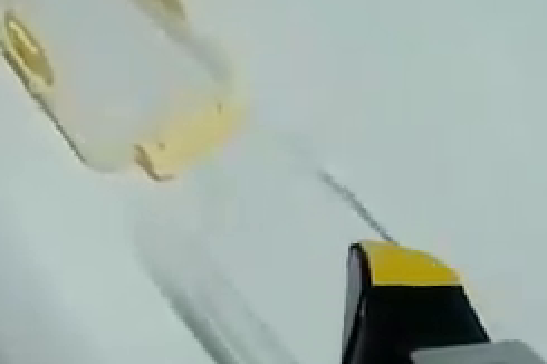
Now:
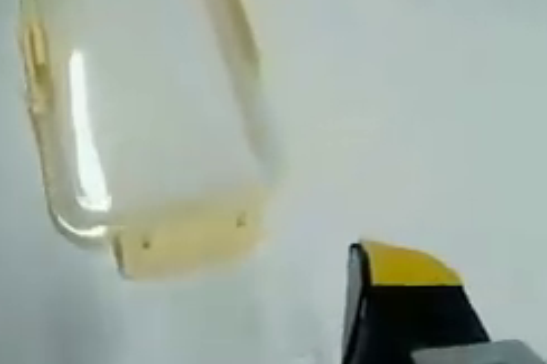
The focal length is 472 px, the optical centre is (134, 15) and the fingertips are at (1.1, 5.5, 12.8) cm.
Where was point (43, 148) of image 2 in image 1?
[54, 114]
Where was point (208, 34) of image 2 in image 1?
[138, 8]
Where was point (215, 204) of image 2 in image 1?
[198, 104]
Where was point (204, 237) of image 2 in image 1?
[201, 126]
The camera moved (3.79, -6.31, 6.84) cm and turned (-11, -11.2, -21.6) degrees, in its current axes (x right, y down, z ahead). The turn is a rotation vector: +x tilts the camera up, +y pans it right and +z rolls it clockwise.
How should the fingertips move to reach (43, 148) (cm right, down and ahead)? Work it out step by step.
In image 1: (54, 114)
Lens distortion: small
With the camera's turn undone = (54, 114) rotated by (11, 11.2, 21.6) degrees = (133, 5)
Shift in y = 5 - 148 = -143 px
Pixels from centre = 5 - 15 = -10 px
Depth = (focal length · move down - pixels from centre · move ahead) / shift = (472 · (-6.31) - (-10) · 6.84) / (-143) = (-2978.32 - (-68.4)) / (-143) = -2909.92 / (-143) = 20.3 cm
Right of the camera ≈ -4.1 cm
Down from the camera ≈ 6.0 cm
From the fingertips = (right, down, depth) - fingertips = (-4.1, 6.0, 20.3) - (1.1, 5.5, 12.8) = (-5.2, 0.5, 7.5) cm
Between the fingers? no
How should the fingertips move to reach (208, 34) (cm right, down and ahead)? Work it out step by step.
In image 1: (138, 8)
Lens distortion: small
With the camera's turn undone = (138, 8) rotated by (11, 11.2, 21.6) degrees = (251, -63)
Shift in y = -63 - 34 = -97 px
Pixels from centre = -63 - 15 = -78 px
Depth = (focal length · move down - pixels from centre · move ahead) / shift = (472 · (-6.31) - (-78) · 6.84) / (-97) = (-2978.32 - (-533.52)) / (-97) = -2444.8 / (-97) = 25.2 cm
Right of the camera = (x - centre x) · depth / focal length = (208 - 134) · 25.2 / 472 = 4.0 cm
Down from the camera = (y - centre y) · depth / focal length = (34 - 15) · 25.2 / 472 = 1.0 cm
From the fingertips = (right, down, depth) - fingertips = (4.0, 1.0, 25.2) - (1.1, 5.5, 12.8) = (2.9, -4.5, 12.4) cm
Between the fingers? no
